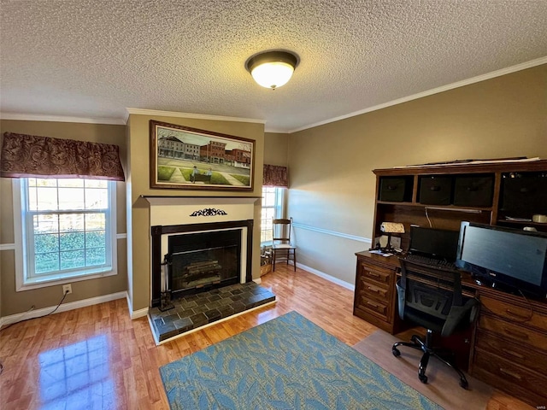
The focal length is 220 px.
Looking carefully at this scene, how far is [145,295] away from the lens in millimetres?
2766

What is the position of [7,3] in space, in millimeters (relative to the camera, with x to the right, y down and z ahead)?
(-1271, -961, 1072)

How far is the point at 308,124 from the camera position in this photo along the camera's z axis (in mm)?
4039

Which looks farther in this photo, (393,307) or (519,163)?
(393,307)

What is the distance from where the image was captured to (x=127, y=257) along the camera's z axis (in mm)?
3027

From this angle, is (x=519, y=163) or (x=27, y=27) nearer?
(x=27, y=27)

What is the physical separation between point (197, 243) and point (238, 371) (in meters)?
1.61

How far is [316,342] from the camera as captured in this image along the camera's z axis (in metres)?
2.31

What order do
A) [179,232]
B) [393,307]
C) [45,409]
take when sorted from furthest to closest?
[179,232], [393,307], [45,409]

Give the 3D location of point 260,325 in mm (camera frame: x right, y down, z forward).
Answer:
(-152, 1389, 2580)

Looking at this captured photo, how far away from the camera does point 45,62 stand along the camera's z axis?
1.58 metres

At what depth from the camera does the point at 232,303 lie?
9.42 feet

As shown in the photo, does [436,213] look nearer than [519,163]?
No

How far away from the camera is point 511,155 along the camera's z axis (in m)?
2.13

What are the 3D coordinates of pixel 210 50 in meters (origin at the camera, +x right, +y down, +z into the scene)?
(-0.44, -1.09, 1.59)

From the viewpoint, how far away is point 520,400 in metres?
1.70

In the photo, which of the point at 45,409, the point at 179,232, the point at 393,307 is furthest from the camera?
the point at 179,232

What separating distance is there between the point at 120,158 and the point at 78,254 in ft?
4.45

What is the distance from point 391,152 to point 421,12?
1.91 metres

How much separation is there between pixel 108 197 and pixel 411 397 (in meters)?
3.85

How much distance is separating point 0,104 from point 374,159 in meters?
4.27

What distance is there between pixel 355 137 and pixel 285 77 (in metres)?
2.05

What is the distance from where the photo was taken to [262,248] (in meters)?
4.44
